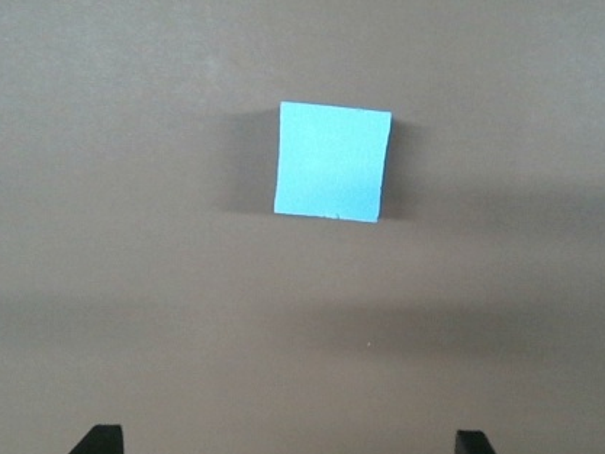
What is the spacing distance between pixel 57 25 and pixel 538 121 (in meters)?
0.308

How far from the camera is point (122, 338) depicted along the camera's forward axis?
1.286 feet

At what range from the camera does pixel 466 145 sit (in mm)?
361

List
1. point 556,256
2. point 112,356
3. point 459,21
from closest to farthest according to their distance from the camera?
1. point 459,21
2. point 556,256
3. point 112,356

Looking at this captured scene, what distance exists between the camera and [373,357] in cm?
38.8

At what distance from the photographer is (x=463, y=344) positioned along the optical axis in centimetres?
38.4

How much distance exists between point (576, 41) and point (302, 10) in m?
0.172

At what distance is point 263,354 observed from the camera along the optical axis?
39.1 centimetres

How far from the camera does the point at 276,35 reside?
1.160 ft

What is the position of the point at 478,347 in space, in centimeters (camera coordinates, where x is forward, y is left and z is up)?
(38.3, -12.2, -8.4)

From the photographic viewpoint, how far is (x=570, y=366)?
383 mm

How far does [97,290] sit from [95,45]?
0.522 ft

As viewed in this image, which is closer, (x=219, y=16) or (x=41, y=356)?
(x=219, y=16)

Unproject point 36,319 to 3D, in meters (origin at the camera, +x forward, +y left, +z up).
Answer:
(0.392, 0.183, -0.065)

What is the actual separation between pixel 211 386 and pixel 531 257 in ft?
0.783

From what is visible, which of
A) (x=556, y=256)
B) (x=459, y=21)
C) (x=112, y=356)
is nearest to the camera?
(x=459, y=21)

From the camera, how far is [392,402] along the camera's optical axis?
1.289ft

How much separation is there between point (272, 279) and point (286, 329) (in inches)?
1.47

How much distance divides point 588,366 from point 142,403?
31.7cm

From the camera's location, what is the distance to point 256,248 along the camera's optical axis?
0.378m

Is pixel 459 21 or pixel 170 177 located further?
pixel 170 177

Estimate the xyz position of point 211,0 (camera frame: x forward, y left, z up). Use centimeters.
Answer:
(35.1, 5.6, 13.8)

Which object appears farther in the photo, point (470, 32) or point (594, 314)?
point (594, 314)
